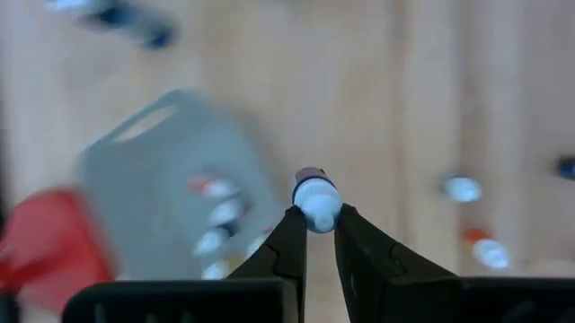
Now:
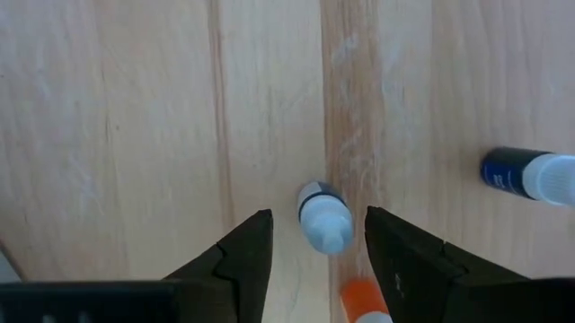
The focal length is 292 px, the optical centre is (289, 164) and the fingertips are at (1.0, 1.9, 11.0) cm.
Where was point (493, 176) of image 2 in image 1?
[565, 171]
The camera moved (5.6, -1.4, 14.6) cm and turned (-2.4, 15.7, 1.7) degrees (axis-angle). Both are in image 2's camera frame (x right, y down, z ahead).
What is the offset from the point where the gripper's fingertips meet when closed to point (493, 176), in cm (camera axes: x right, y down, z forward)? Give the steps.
Same point in image 1: (565, 171)
Lens distortion: small
Without the rotation = (565, 171) rotated by (2.4, -15.7, -1.7) degrees = (442, 153)
Disparity in x = 442 − 493 = -51 px
Pixels from centre = 442 − 289 = 153 px
Depth = (focal length × move right − pixels from centre × move ahead) ÷ disparity = (292 × 5.6 − 153 × 14.6) ÷ (-51) = (1635.2 − 2233.8) ÷ (-51) = -598.6 ÷ (-51) = 11.7 cm
Right of the camera = (x − centre x) × depth ÷ focal length = (493 − 289) × 11.7 ÷ 292 = 8.2 cm
Down from the camera = (y − centre y) × depth ÷ focal length = (176 − 164) × 11.7 ÷ 292 = 0.5 cm
From the fingertips = (right, down, depth) − fingertips = (8.2, 0.5, 11.7) − (1.0, 1.9, 11.0) = (7.2, -1.4, 0.7) cm
Between the fingers? no
